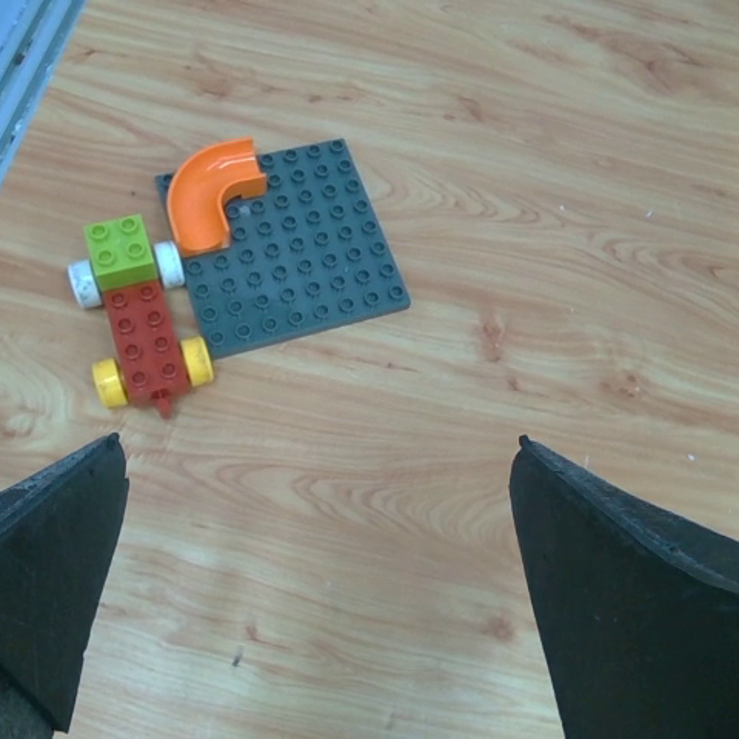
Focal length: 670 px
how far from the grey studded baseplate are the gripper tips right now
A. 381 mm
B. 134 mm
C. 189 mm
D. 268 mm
D. 268 mm
